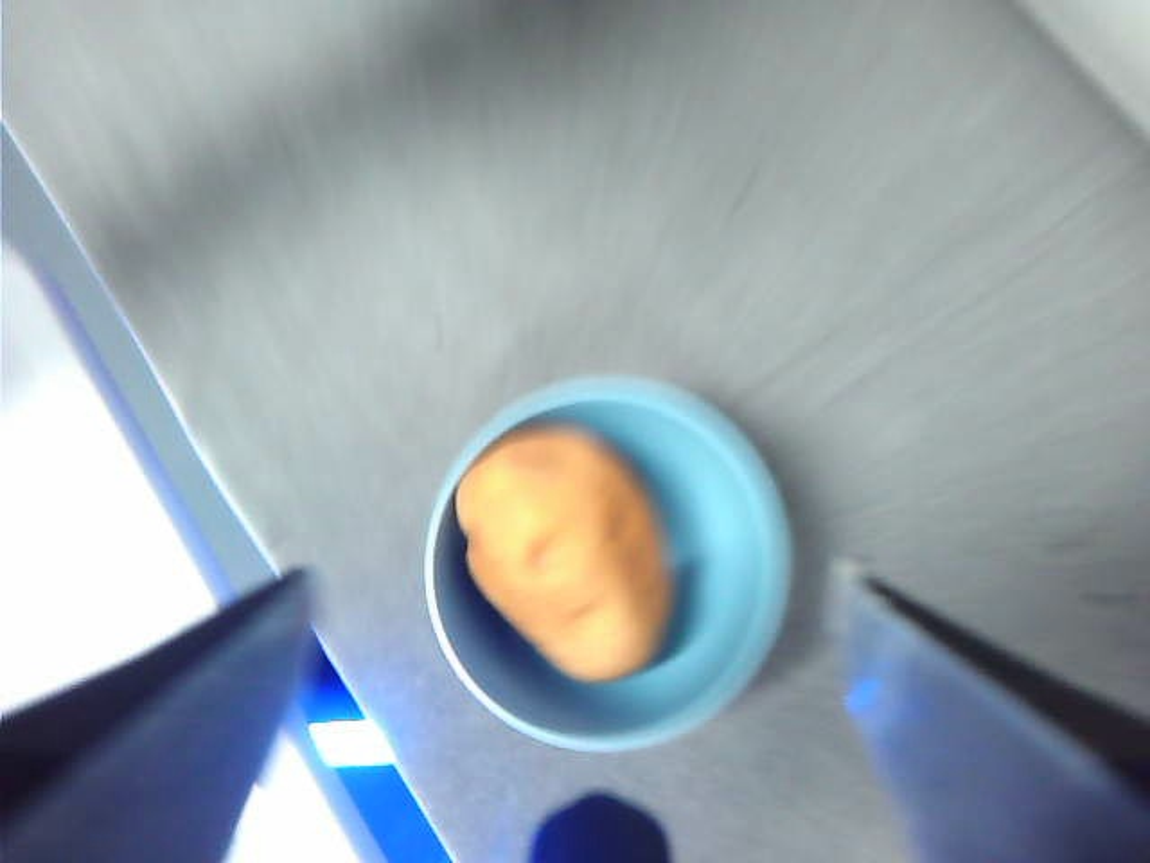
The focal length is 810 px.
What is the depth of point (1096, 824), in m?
0.054
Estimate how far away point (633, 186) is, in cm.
35.5
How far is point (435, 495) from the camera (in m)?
0.338
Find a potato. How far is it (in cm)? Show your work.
Location: (566, 549)
Endpoints: (501, 613), (642, 490)
Span in pixels = sqrt((642 - 501)**2 + (613 - 490)**2) = 187 px
Real span ~ 6.4 cm
Distance = focal length * real span / span in pixels = 810 * 6.4 / 187 = 27.7 cm
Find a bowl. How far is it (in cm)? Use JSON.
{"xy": [737, 540], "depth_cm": 29.2}
